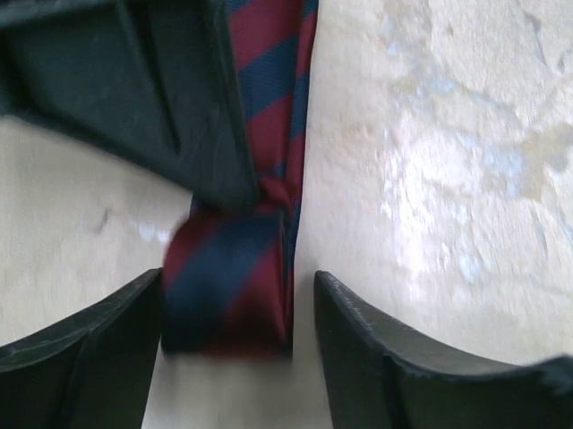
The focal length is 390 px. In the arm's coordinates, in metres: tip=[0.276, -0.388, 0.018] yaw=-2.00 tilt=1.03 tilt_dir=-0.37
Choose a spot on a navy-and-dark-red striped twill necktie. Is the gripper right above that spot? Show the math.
Navy-and-dark-red striped twill necktie: at (230, 254)
Going straight down, the gripper lands at: (239, 279)
Offset right in the picture ~ 0.001 m
Offset up in the picture ~ 0.007 m
Picture right, in the arm's axes = (cos(yaw), sin(yaw)) = (cos(-2.00), sin(-2.00)) = (-0.416, -0.909)
Picture up, in the arm's axes = (-sin(yaw), cos(yaw)) = (0.909, -0.416)
Move = offset right * picture right + offset up * picture up = 0.001 * (-0.416, -0.909) + 0.007 * (0.909, -0.416) = (0.006, -0.004) m
Goal = tip + move = (0.276, -0.388) + (0.006, -0.004) = (0.282, -0.392) m
Distance to move = sqrt(0.006**2 + (-0.004)**2) = 0.007 m
Lined up (within 0.02 m)? 0.007 < 0.02, so yes
